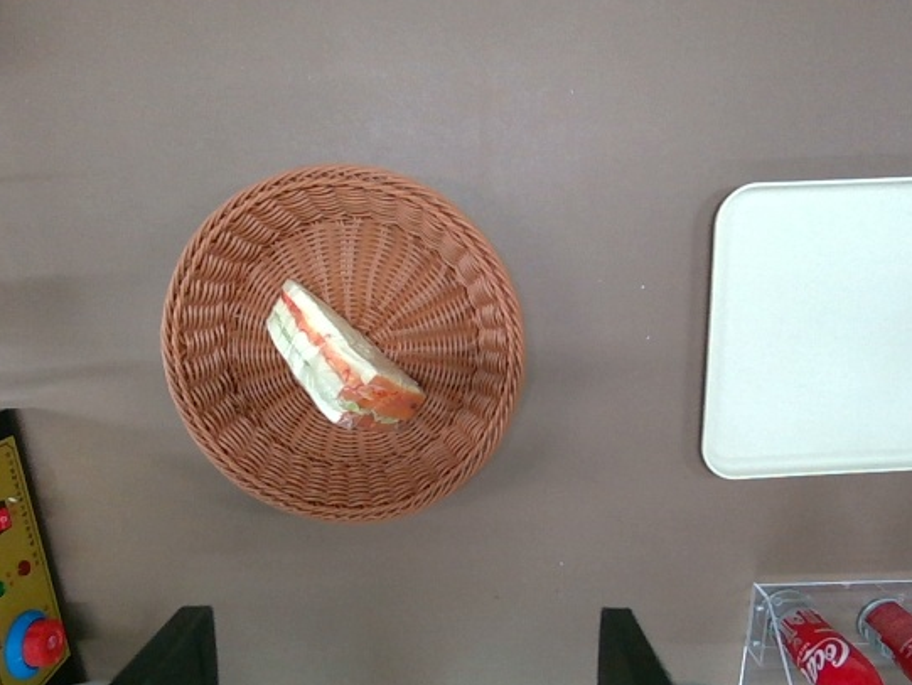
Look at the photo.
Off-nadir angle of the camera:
10 degrees
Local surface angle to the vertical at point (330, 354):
40 degrees
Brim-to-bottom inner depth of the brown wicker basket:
0.045 m
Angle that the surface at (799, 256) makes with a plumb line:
90 degrees
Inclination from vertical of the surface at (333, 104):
90 degrees
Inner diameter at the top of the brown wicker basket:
0.272 m
